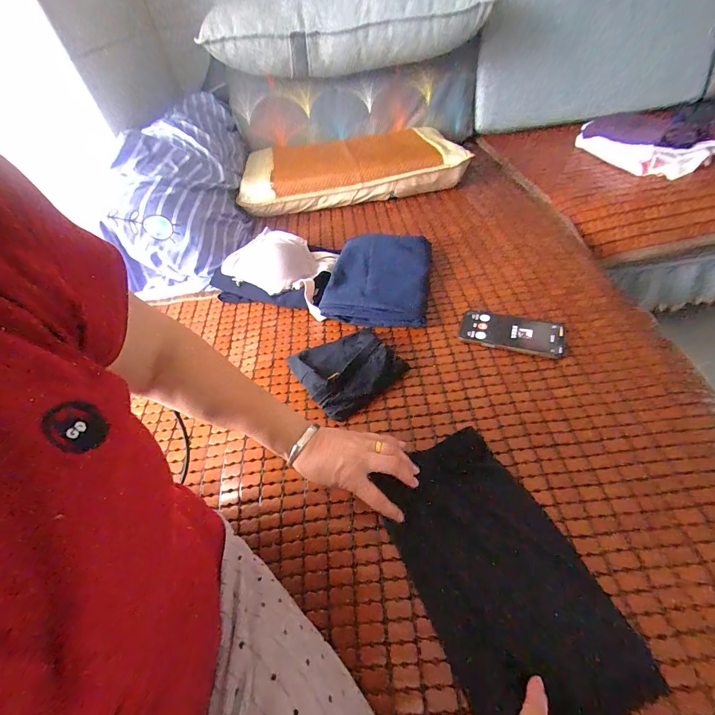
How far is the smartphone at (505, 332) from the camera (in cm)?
59.0
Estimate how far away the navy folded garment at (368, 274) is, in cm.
71.1
